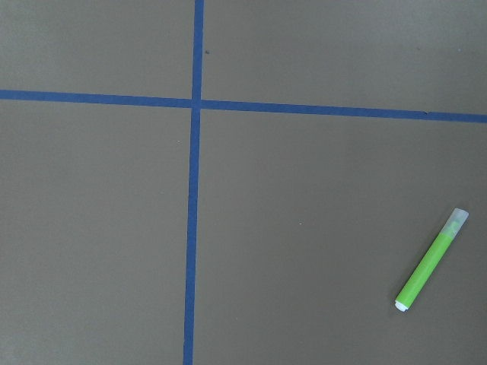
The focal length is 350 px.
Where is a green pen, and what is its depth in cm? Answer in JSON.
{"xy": [440, 245], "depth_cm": 39.4}
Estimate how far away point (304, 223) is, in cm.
39.5
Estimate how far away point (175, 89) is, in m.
0.387
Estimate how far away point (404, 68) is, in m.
0.413
